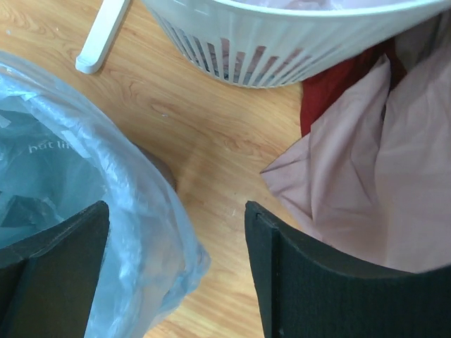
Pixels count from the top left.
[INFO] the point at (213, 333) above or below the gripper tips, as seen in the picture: below
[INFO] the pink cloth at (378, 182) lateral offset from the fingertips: 19.5 centimeters right
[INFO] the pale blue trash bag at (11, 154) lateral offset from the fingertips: 17.8 centimeters left
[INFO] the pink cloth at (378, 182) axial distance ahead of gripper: 10.1 centimeters
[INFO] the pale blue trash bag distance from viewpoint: 31.3 centimeters
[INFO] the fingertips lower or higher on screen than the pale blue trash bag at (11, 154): lower
